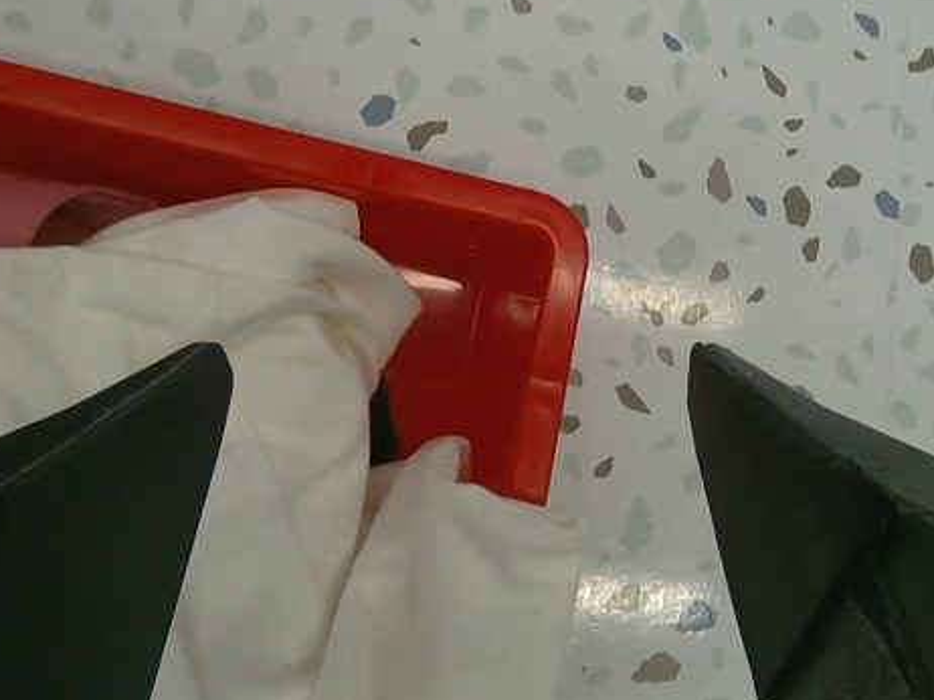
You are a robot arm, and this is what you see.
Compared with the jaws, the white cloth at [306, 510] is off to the left.
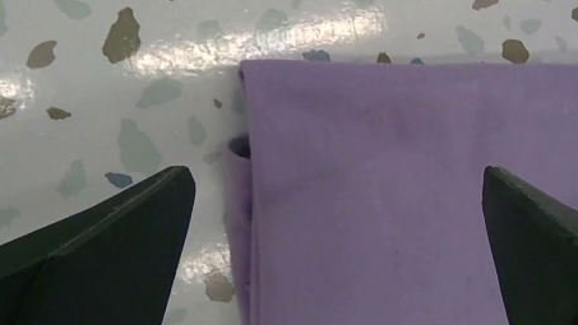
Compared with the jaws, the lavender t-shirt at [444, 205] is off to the right.
